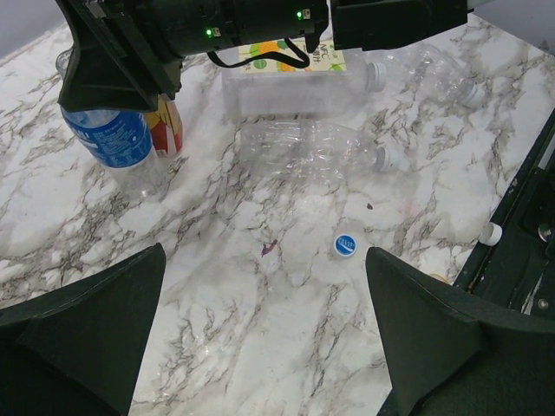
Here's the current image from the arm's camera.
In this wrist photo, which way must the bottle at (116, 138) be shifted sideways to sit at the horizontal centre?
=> Right
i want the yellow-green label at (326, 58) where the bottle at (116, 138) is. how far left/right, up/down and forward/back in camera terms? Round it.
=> 21 cm to the left / 13 cm down / 14 cm back
